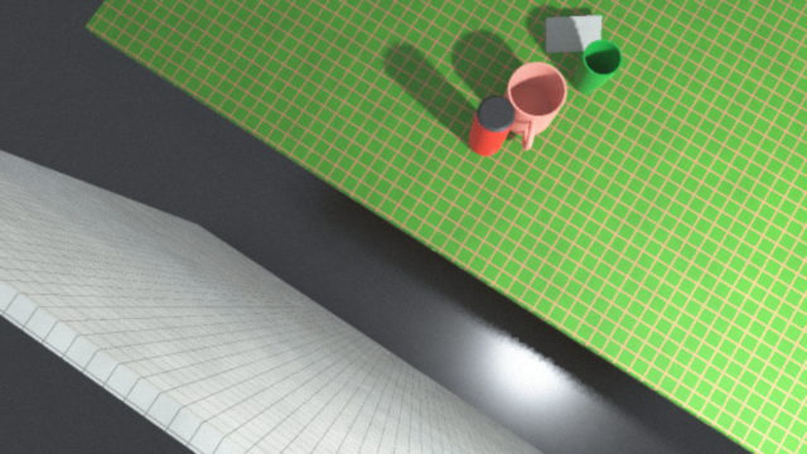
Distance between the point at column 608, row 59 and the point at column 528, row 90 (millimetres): 126
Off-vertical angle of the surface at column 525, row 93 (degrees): 89
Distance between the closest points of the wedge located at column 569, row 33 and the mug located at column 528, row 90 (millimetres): 61
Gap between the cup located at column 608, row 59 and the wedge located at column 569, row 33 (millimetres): 31
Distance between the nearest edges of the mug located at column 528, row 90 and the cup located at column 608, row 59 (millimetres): 36
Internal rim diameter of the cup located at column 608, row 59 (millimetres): 52
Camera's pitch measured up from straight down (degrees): 8
